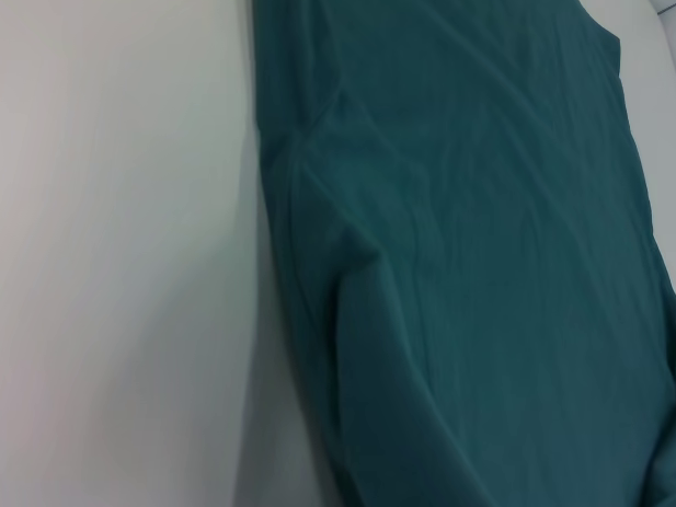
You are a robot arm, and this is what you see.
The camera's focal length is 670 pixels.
Question: Give me the range from the camera to the point at (x=384, y=189). (Unit: cm)
Answer: Somewhere near 31.1 cm.

Question: Give me the range from the camera to the point at (x=195, y=431). (Unit: cm)
Answer: Somewhere near 19.9 cm.

Question: Give me the range from the camera to the point at (x=92, y=102). (Unit: cm)
Answer: Somewhere near 20.9 cm.

Question: Give me the range from the camera to the point at (x=661, y=202). (Unit: cm)
Answer: Somewhere near 71.0 cm.

Question: Give me the range from the camera to the point at (x=572, y=217). (Unit: cm)
Answer: Somewhere near 48.9 cm.

Question: Give me the range from the camera to the point at (x=542, y=67). (Unit: cm)
Answer: Somewhere near 54.8 cm.

Question: Give the depth of the point at (x=217, y=160) relative to the camera. (Unit: cm)
Answer: About 24.2 cm from the camera.

